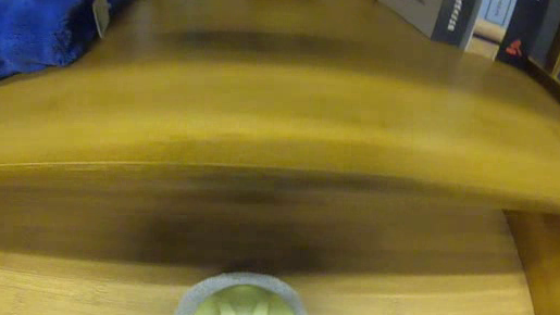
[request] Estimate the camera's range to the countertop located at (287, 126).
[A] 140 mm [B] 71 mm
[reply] [A]
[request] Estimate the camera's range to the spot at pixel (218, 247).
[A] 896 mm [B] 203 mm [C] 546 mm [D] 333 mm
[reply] [B]
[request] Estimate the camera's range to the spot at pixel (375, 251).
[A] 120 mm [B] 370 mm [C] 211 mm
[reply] [C]
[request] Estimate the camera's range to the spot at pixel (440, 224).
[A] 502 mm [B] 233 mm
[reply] [B]
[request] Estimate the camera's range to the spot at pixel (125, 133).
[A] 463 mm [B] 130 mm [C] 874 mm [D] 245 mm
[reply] [B]
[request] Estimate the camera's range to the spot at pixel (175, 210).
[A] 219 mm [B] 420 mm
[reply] [A]
